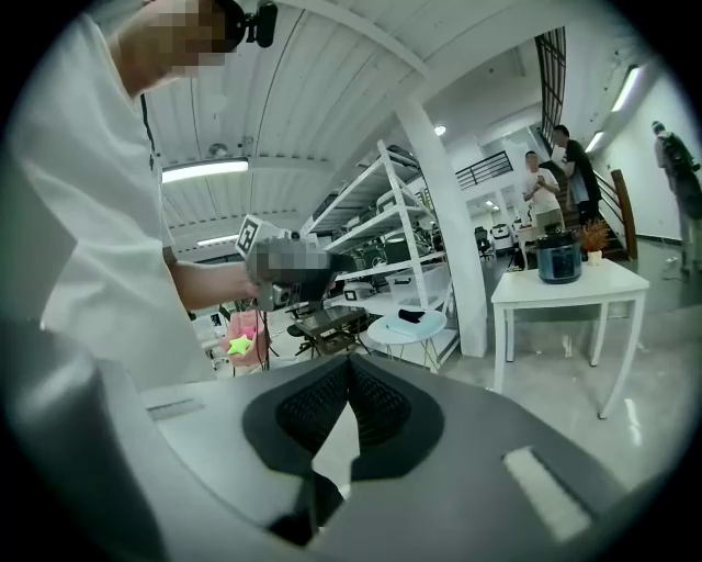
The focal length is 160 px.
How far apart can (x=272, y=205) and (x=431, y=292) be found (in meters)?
3.662

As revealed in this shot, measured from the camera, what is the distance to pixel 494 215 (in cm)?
522.3

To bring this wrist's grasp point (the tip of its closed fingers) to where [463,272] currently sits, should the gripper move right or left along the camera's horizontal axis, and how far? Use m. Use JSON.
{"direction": "right", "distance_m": 0.958}

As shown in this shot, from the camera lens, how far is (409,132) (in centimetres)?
129.1

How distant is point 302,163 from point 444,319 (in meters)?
2.684

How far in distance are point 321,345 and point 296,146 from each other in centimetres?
251.5

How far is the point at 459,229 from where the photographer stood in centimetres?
123.3

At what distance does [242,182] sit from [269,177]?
45.3 cm

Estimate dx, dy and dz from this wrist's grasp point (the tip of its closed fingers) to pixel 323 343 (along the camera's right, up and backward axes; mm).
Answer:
(-268, -589, -1371)

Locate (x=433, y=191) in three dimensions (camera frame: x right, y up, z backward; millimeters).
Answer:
(727, 743, -1303)

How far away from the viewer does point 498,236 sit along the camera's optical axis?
172.67 inches

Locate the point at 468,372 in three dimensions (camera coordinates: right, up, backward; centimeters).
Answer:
(98.9, -83.2, -111.5)

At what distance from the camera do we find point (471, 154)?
4.691 m

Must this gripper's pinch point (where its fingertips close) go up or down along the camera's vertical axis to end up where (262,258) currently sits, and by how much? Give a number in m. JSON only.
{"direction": "up", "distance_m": 0.077}

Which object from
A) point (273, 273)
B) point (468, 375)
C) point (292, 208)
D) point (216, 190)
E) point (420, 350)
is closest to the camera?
point (273, 273)

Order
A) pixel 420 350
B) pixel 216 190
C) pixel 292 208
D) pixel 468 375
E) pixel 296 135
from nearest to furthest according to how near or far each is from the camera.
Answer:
1. pixel 468 375
2. pixel 420 350
3. pixel 296 135
4. pixel 216 190
5. pixel 292 208

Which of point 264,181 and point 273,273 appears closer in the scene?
point 273,273

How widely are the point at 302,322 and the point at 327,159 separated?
250.0 centimetres

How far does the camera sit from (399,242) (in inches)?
55.60

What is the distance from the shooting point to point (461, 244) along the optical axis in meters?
1.241

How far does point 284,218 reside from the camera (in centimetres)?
397.2

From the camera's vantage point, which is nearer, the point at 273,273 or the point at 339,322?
the point at 273,273

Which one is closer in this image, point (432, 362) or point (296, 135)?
point (432, 362)

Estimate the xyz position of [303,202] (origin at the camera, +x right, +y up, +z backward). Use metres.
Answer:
(-1.180, 1.738, -3.719)

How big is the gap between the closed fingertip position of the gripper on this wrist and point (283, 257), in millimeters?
162

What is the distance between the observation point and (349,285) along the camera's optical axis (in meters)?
2.259

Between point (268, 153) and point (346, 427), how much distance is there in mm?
3176
